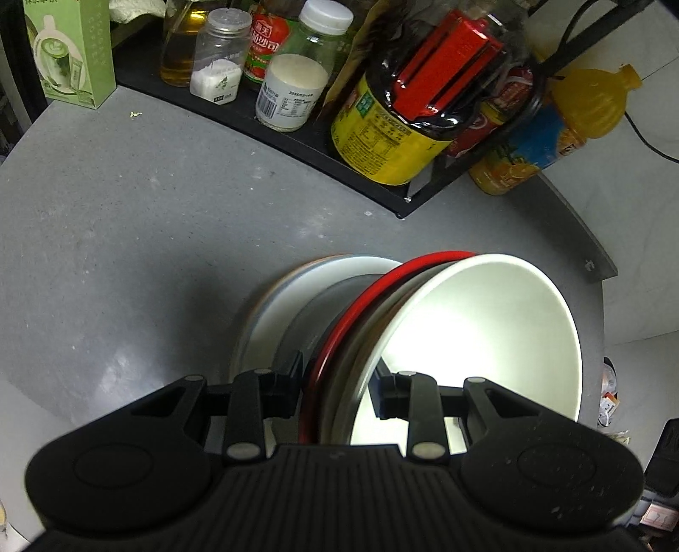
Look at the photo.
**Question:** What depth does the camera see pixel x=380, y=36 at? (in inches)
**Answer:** 7.9 in

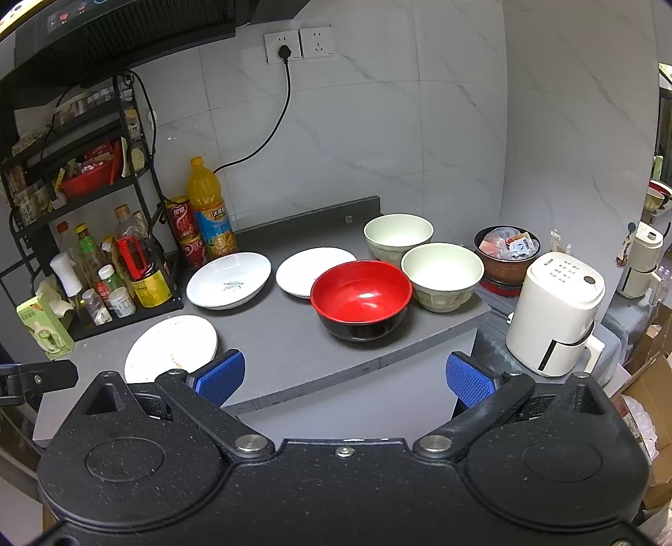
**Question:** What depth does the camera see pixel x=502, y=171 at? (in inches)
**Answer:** 39.4 in

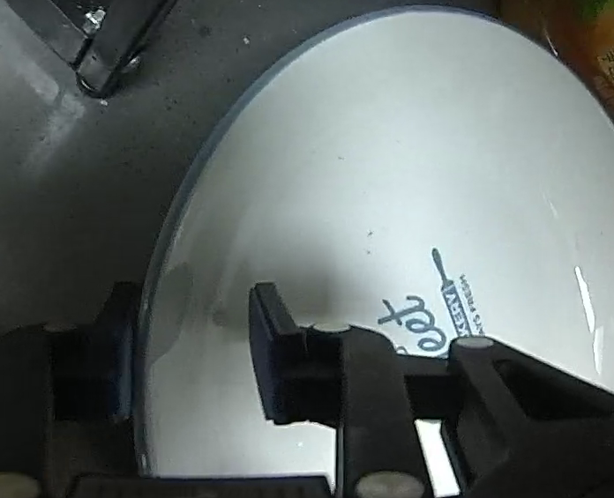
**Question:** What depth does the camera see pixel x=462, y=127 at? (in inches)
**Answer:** 7.6 in

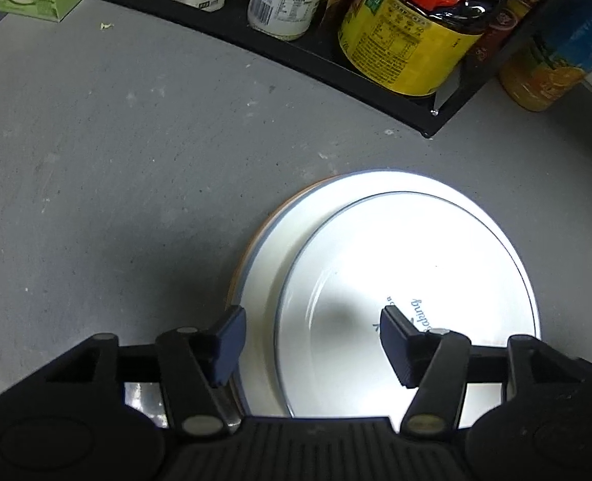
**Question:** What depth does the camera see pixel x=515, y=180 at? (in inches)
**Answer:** 12.3 in

